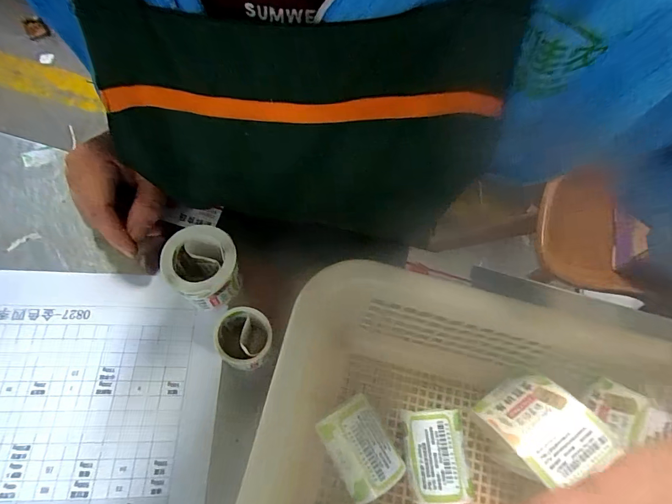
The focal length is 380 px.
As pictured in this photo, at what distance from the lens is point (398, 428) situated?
0.946 ft

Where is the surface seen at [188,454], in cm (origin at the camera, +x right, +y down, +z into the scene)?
(-10.2, 14.1, 26.4)

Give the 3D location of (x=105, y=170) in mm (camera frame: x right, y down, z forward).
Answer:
(-167, -59, 276)

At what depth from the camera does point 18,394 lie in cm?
26.8

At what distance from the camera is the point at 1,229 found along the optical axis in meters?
0.313

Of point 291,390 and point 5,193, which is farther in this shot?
point 5,193

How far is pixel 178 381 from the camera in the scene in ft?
0.923

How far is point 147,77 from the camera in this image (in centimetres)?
21.2

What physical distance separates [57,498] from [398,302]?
253 mm

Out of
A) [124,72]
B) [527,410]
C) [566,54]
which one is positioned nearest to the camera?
[566,54]

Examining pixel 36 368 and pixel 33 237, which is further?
pixel 33 237

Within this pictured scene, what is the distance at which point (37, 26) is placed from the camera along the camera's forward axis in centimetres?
179.7

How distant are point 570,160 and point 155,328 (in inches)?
12.31

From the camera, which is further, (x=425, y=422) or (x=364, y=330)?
(x=364, y=330)

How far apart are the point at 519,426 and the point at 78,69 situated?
7.671 feet

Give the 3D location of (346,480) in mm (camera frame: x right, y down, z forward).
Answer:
(7, 146, 244)

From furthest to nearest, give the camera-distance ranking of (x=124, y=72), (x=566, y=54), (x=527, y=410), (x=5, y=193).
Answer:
(x=5, y=193) → (x=527, y=410) → (x=124, y=72) → (x=566, y=54)

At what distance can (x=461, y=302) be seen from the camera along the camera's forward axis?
0.250 m

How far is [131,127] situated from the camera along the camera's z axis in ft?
0.800

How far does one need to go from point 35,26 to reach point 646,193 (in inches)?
96.95

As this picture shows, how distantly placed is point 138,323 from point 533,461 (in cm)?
29.0

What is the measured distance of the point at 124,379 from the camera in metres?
0.276

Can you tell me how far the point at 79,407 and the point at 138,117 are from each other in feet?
0.665
